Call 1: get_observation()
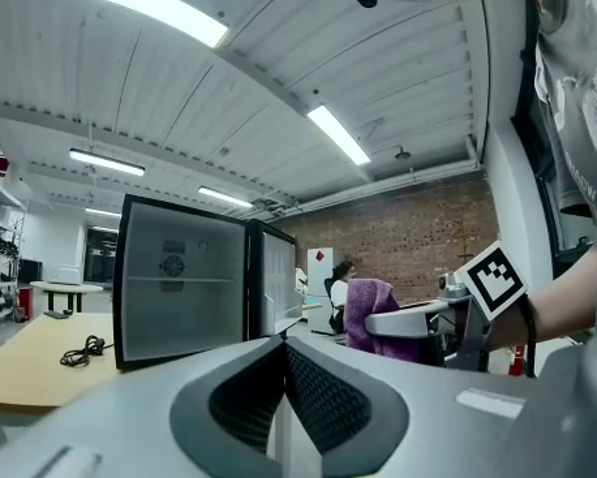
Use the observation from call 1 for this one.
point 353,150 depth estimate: 2.22 metres
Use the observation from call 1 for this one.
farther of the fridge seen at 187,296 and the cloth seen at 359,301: the fridge
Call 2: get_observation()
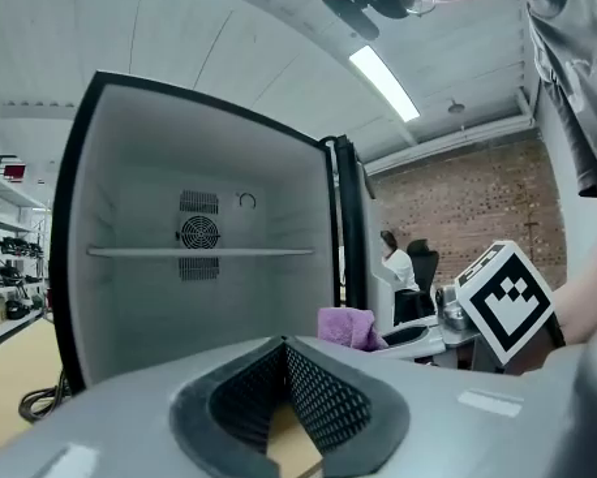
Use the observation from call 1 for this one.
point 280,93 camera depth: 1.65 metres
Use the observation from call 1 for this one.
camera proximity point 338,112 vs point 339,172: point 338,112
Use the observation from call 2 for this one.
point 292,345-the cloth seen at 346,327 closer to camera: point 292,345
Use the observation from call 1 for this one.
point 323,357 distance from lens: 0.08 metres
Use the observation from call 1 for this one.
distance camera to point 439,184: 2.81 metres
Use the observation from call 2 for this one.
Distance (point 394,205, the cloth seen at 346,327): 3.44 metres
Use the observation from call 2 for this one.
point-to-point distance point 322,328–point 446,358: 0.12 metres
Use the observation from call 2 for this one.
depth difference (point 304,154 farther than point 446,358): 0.25 metres
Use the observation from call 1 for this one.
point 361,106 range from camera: 1.92 metres
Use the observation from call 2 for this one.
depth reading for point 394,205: 3.17 metres
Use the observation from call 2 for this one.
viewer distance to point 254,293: 0.47 metres
